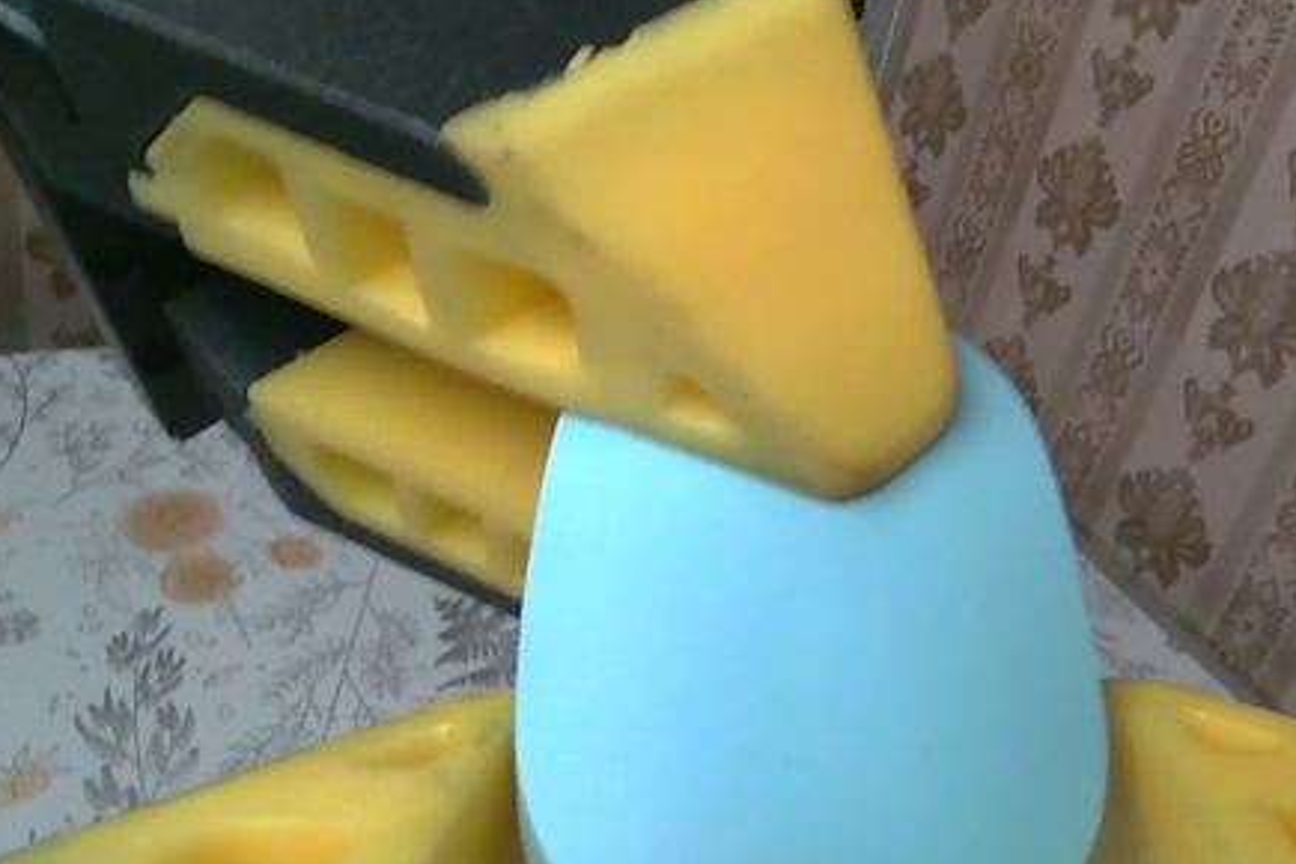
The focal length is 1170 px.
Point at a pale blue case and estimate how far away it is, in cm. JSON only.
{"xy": [811, 722], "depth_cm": 7.5}
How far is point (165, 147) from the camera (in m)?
0.092
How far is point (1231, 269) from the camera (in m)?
0.614
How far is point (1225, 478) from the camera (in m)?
0.623
